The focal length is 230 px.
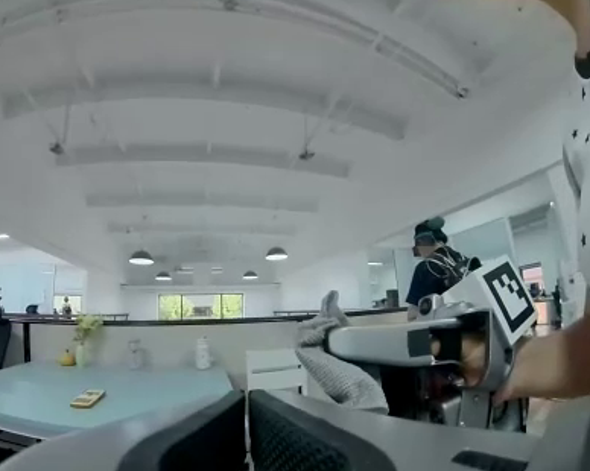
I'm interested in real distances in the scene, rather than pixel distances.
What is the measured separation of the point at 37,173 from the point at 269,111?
3.67 metres

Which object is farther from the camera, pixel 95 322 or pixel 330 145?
pixel 330 145

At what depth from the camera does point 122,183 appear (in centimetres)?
385.1

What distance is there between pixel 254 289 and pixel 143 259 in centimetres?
338.6

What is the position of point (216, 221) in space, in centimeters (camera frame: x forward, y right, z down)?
(573.7, -199.3, -41.5)

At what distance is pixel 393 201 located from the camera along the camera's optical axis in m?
4.01

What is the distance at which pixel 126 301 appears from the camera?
522.0cm

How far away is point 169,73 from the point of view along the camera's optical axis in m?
2.25

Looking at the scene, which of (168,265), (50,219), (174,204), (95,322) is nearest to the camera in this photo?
(95,322)

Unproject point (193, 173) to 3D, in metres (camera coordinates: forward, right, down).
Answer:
(4.153, -1.885, -1.247)

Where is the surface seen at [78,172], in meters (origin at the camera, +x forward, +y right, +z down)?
(3.135, -3.900, -1.402)

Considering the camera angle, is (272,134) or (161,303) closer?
(272,134)

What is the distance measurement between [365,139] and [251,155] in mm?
1944

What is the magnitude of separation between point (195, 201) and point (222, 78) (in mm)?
2926

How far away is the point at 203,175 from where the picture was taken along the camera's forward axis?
4274 mm

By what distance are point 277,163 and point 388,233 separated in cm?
231.4

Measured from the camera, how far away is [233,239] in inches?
259.73

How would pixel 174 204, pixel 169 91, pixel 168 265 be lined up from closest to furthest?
pixel 169 91, pixel 174 204, pixel 168 265

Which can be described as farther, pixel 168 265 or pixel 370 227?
pixel 168 265

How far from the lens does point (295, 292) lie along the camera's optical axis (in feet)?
20.57

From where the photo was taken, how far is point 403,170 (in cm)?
380.0

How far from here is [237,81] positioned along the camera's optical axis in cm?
259.5

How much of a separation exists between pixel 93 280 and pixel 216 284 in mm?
3465
